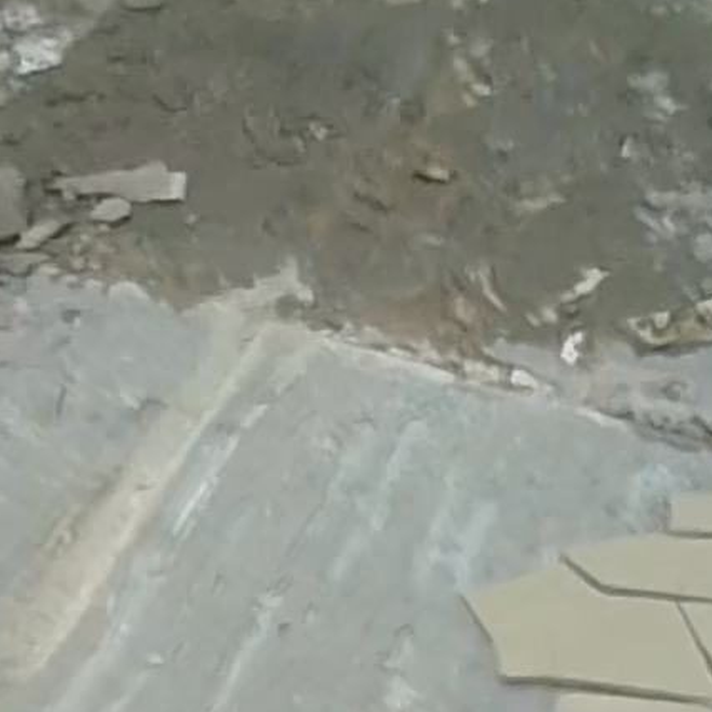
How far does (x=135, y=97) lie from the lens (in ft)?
4.08

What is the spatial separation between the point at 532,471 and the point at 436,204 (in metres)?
0.34

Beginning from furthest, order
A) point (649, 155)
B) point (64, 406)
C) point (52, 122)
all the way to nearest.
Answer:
point (52, 122), point (649, 155), point (64, 406)

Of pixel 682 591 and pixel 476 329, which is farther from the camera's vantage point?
pixel 476 329

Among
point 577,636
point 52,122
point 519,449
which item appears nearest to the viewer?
point 577,636

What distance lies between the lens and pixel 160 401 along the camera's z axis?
3.099 ft

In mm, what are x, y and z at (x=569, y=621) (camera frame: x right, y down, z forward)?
(157, 195, 736)

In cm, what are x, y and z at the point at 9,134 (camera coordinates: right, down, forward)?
(-38.8, -24.7, 122.3)

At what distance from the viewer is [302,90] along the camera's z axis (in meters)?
1.21

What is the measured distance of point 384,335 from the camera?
95.9cm

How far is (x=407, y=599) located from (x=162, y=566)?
20.2cm

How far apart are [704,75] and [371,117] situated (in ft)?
1.32

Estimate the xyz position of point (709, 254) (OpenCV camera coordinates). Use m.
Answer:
(0.345, -0.100, 0.993)

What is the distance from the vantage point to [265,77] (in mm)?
1237

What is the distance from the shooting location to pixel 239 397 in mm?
936

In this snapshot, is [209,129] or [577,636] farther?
[209,129]

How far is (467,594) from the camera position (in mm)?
757

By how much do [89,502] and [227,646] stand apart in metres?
0.19

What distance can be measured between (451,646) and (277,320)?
38.2cm

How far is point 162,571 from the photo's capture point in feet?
2.70

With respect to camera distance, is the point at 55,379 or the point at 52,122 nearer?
the point at 55,379

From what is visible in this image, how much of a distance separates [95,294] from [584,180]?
505 millimetres

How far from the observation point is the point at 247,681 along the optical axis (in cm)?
74.7
